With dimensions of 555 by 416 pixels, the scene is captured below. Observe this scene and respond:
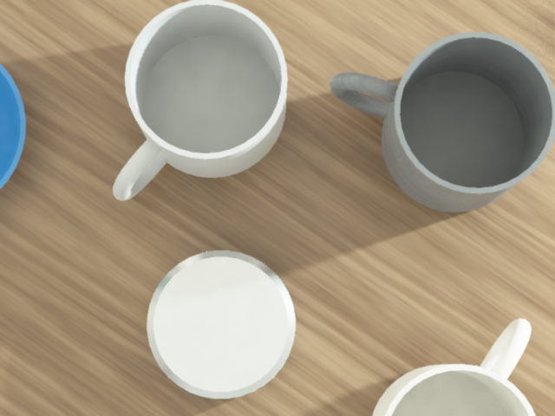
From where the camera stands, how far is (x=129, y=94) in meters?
0.81

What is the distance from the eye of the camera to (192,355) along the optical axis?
33.21 inches

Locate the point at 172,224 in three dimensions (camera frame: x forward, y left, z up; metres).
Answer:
(0.887, 0.063, -0.010)

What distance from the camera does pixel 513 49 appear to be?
2.634ft

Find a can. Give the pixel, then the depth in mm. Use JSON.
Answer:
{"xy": [221, 324], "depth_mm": 845}

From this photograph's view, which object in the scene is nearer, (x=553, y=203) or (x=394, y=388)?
(x=394, y=388)

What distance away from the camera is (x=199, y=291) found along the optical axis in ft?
2.78

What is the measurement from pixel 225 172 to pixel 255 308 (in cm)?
8.5

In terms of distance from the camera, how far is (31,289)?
88.2 centimetres

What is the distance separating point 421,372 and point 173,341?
0.471 feet

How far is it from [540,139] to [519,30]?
10.3cm

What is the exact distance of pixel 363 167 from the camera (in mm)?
890

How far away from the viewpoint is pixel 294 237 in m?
0.89

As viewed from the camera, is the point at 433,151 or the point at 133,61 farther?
the point at 433,151

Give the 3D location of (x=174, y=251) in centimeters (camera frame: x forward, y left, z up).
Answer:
(88.5, 6.1, -2.6)

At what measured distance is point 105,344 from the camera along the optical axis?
879mm

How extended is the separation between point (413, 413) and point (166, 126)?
0.737 feet
